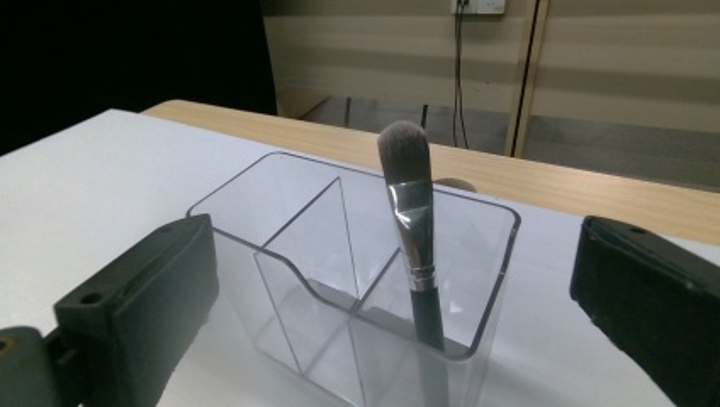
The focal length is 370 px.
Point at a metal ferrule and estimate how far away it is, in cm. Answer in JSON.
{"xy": [411, 194], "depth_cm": 15.2}
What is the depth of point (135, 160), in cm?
42.5
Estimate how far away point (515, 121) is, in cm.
136.3
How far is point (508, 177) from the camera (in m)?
0.36
